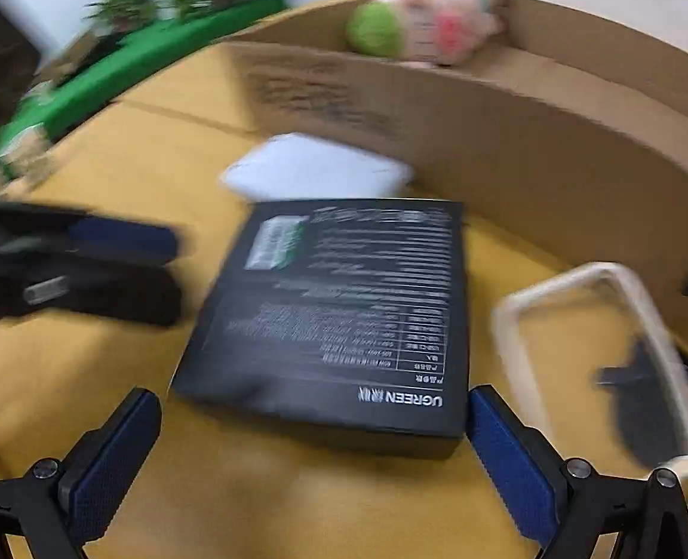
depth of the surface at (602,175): 4.3 in
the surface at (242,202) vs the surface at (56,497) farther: the surface at (242,202)
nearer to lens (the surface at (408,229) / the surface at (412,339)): the surface at (412,339)
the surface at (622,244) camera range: 4.8 in
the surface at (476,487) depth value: 4.5 in
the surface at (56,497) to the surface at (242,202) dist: 8.4 in
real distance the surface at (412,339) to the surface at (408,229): 1.8 in
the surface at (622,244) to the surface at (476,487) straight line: 4.5 in
